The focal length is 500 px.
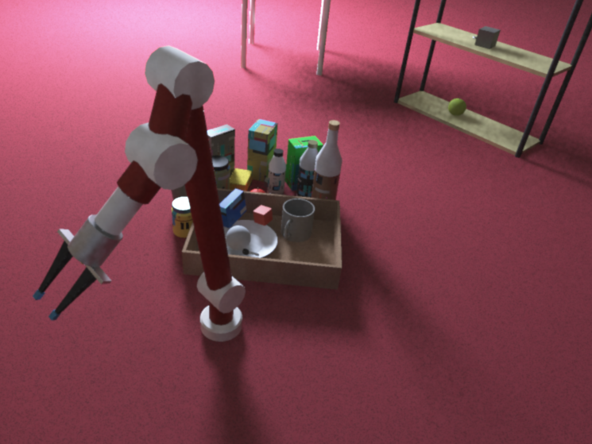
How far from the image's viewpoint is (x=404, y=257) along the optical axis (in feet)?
4.682

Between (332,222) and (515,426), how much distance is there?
73.1 centimetres

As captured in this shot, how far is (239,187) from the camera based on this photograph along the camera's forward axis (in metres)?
1.590

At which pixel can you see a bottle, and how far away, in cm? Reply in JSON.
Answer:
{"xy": [328, 166], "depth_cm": 143.5}

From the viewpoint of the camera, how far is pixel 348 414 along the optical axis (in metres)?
1.014

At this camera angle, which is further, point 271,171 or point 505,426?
point 271,171

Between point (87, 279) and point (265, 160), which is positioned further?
point (265, 160)

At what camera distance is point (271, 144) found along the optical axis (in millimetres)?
1634

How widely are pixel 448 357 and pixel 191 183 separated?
0.710 m

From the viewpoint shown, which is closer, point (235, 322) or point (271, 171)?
point (235, 322)

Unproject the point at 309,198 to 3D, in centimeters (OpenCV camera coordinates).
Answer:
(4.0, -6.8, 149.0)

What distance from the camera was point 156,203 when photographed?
1.533 meters

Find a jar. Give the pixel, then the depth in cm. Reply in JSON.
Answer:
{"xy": [181, 217], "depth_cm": 136.2}

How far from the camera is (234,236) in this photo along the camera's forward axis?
1316mm

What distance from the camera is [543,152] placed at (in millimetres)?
2036

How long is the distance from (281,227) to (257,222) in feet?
0.238

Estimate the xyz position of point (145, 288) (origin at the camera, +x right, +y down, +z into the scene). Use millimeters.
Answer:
(-374, 165, 1243)

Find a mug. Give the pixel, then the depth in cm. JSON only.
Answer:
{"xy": [297, 224], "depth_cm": 139.9}

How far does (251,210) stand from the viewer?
1.526 m

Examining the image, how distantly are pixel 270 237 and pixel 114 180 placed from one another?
575 mm

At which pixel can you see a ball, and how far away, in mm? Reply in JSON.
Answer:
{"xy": [238, 237], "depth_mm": 1315}
